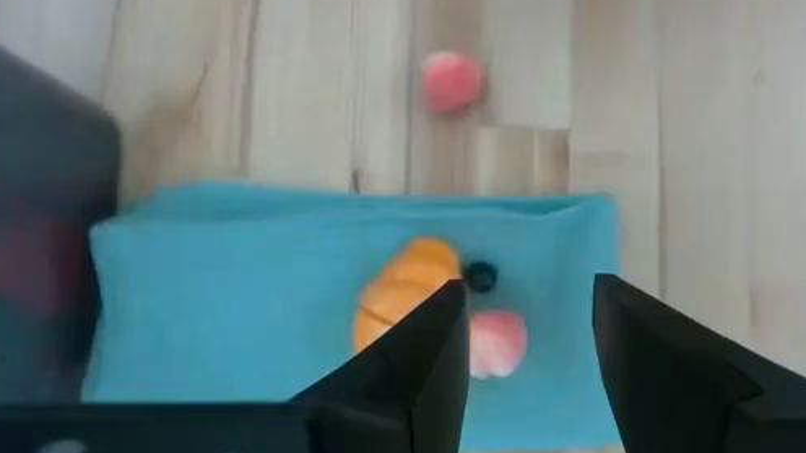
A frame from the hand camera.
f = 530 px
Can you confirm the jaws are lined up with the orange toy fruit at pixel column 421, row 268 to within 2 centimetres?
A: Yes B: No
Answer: B
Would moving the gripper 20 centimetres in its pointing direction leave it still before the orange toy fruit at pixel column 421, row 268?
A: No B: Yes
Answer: A
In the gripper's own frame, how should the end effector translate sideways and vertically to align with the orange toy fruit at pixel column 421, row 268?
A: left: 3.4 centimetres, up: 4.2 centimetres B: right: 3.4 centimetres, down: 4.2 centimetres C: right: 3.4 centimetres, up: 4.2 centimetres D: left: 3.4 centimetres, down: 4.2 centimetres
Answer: D
